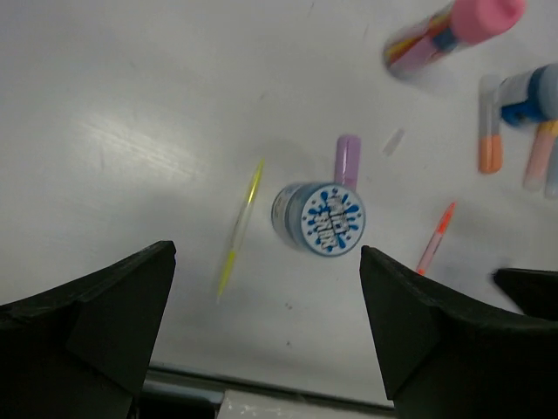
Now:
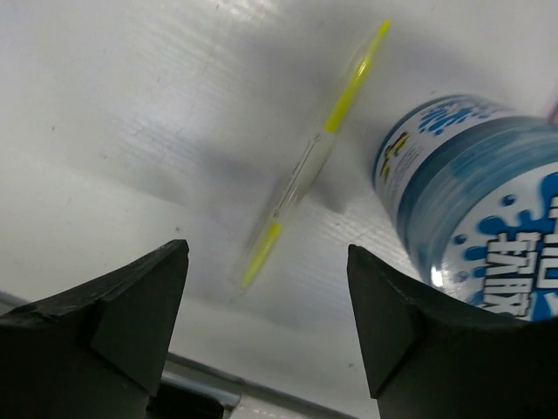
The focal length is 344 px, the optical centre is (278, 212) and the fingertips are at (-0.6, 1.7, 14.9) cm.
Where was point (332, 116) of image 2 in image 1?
[249, 196]
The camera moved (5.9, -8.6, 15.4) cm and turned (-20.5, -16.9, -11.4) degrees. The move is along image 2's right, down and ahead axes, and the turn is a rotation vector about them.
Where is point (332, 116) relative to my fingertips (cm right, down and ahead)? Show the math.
In image 1: (249, 196)
Lens distortion: small
With the camera's turn undone = (249, 196) rotated by (20.5, 16.9, 11.4) degrees = (372, 68)
Disparity in y = 68 - 116 = -48 px
Pixels from centre = 68 - 212 = -144 px
Depth = (focal length * move down - pixels from centre * move ahead) / disparity = (344 * (-8.6) - (-144) * 15.4) / (-48) = (-2958.4 - (-2217.6)) / (-48) = -740.8 / (-48) = 15.4 cm
Right of the camera = (x - centre x) * depth / focal length = (332 - 278) * 15.4 / 344 = 2.4 cm
Down from the camera = (y - centre y) * depth / focal length = (116 - 212) * 15.4 / 344 = -4.3 cm
Offset = (right, down, depth) - fingertips = (2.4, -4.3, 15.4) - (-0.6, 1.7, 14.9) = (3.0, -6.0, 0.5) cm
Between the fingers? no
